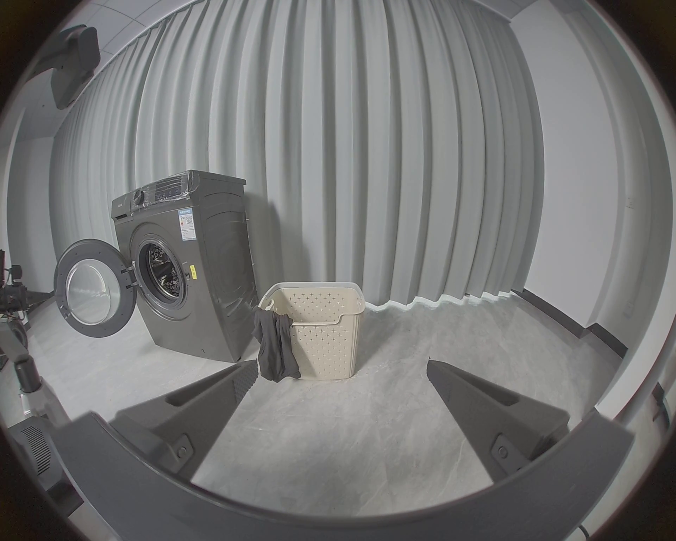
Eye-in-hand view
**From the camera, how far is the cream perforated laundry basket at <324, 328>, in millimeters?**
The distance between the lens and the cream perforated laundry basket at <324, 328> is 615 mm.

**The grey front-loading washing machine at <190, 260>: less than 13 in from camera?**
No

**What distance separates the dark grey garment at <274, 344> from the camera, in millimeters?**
The estimated depth of the dark grey garment at <274, 344> from the camera is 563 mm.

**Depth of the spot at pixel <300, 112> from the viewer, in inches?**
Along the camera's viewing axis, the spot at pixel <300, 112> is 34.3 in out.

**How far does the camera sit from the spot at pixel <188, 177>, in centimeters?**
From where the picture was taken, the spot at pixel <188, 177> is about 46.1 cm away.

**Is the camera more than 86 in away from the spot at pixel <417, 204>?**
No

